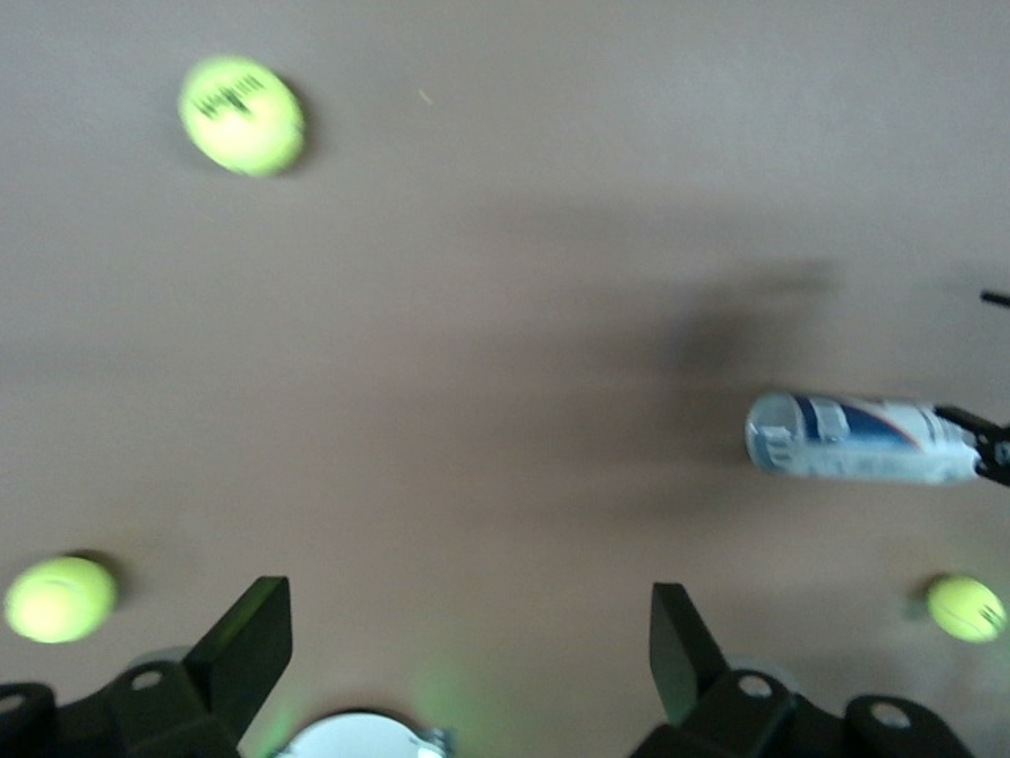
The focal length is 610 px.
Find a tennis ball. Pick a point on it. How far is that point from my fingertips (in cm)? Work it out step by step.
Where the fingertips would meet: pixel (471, 617), depth ≈ 16.4 cm
Tennis ball: pixel (240, 114), depth ≈ 37.4 cm
Ahead = object depth − fingertip depth = 37.4 − 16.4 = 21.0 cm
Right of the fingertips ≈ -15.6 cm
Down from the fingertips ≈ -22.9 cm
Total distance = √(ahead² + right² + down²) = √(21.0² + (-15.6)² + (-22.9)²) = 34.8 cm
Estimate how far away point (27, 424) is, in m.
0.48
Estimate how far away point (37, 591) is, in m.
0.49
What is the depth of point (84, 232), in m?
0.44
